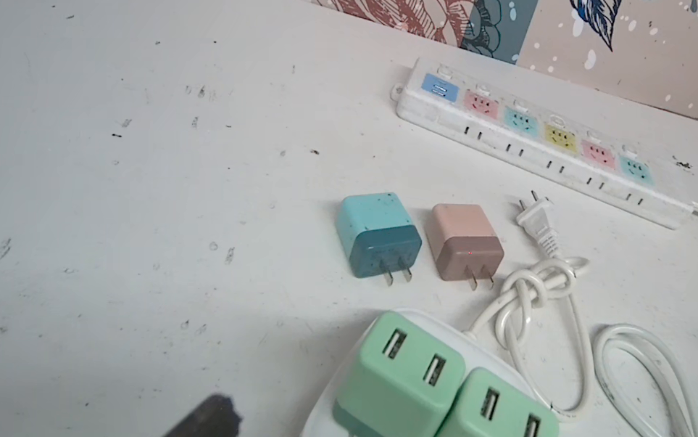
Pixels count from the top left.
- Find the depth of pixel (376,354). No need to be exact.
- Roughly 20 cm.
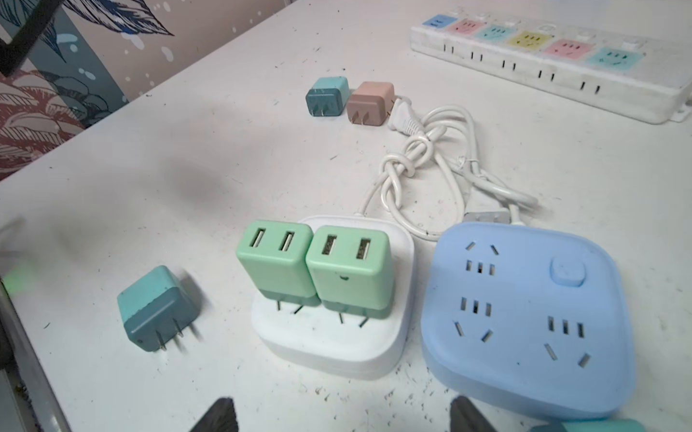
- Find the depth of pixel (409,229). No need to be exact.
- Roughly 26 cm.
